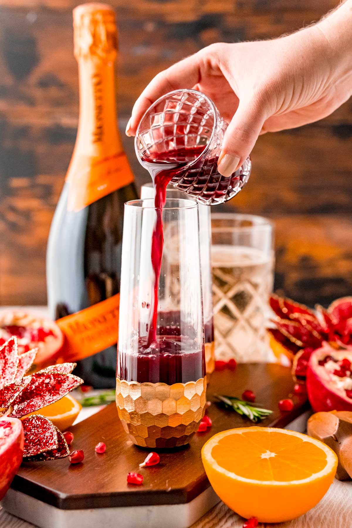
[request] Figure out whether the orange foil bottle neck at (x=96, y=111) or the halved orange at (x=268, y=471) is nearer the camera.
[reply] the halved orange
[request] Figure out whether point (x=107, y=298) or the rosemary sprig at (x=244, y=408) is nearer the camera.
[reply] the rosemary sprig at (x=244, y=408)
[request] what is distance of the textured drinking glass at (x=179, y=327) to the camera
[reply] 49.5 cm
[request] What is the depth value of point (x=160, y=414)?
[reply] 48.4 cm
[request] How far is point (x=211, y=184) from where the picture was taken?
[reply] 52.8 cm
